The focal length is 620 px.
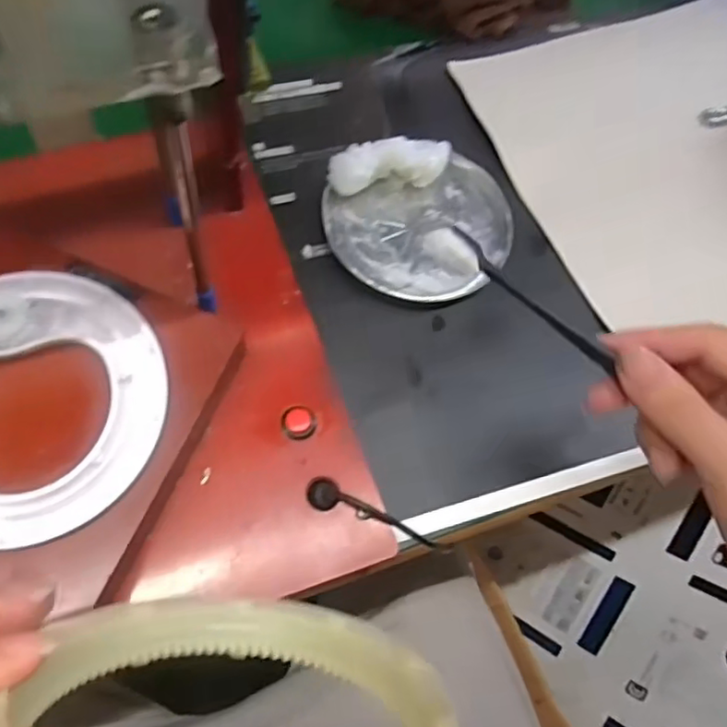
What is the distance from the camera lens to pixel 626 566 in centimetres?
90.8

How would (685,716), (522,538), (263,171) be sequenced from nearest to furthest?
1. (263,171)
2. (685,716)
3. (522,538)

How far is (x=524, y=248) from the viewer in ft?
1.455

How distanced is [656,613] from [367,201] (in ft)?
2.381

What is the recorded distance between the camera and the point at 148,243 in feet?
1.145

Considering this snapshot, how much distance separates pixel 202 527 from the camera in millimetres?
300

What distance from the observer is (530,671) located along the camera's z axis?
2.371 ft

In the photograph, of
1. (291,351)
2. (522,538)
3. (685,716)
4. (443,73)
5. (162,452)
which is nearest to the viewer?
(162,452)

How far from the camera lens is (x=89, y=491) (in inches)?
10.54

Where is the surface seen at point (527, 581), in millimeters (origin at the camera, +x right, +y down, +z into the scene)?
(240, 327, 945)

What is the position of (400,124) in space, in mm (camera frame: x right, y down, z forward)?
(26, -181, 473)

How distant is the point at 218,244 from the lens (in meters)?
0.360

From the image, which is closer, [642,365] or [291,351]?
[642,365]

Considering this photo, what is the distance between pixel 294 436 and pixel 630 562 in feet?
2.467

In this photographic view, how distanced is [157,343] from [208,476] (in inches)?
2.87

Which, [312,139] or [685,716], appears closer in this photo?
[312,139]

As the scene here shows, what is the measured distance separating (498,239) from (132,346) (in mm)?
266

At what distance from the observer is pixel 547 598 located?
0.931 meters

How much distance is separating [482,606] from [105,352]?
0.410 metres

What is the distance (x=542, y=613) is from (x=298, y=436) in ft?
2.422

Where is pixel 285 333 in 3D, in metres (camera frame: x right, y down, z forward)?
(-0.046, -0.017, 0.347)

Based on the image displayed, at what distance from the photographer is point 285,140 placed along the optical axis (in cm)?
45.6

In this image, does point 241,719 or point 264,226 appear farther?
point 241,719
